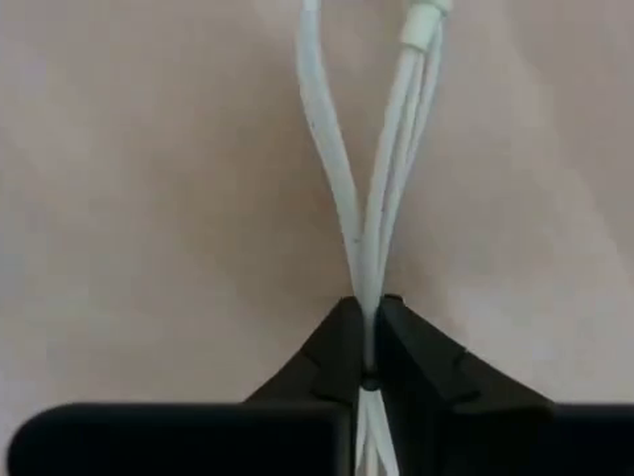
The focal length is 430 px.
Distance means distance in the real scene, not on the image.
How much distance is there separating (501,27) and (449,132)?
0.089 ft

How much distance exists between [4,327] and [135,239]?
0.05 meters

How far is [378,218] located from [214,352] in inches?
2.41

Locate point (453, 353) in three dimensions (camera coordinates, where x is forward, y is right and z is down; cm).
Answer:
(7.2, 2.3, 2.0)

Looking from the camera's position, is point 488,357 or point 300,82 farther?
point 488,357

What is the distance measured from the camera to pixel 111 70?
10.2 cm

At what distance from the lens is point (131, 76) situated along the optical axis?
10.2 cm

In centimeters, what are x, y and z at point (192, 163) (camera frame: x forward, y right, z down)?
(10.8, -3.2, -1.9)

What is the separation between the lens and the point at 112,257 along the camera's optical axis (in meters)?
0.12

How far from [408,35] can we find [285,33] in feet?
0.09

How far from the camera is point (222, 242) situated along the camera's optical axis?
11.4 centimetres

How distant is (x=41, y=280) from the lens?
4.58 inches

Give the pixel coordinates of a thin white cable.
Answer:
[318, 120]

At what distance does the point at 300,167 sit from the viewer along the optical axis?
0.355 feet

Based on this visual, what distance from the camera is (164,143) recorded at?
0.350 feet

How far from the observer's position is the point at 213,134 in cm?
10.6

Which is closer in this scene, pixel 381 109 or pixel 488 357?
pixel 381 109
